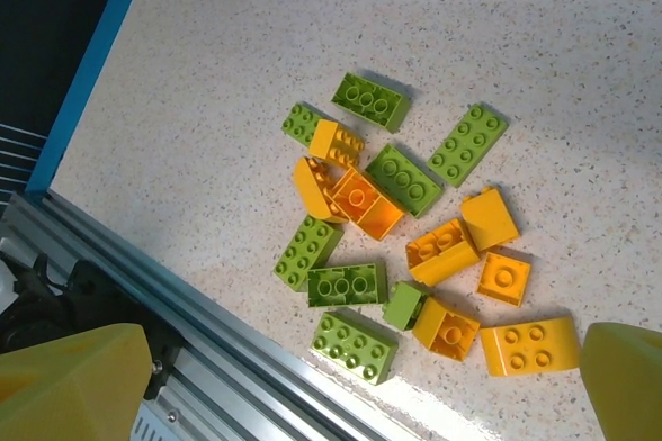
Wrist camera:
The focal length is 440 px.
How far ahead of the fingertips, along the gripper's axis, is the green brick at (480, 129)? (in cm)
26.1 cm.
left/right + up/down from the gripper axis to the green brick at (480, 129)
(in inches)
Right: 3.7 in / down: 1.7 in.
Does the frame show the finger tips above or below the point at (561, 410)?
Above.
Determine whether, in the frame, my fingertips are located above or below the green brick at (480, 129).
Below.
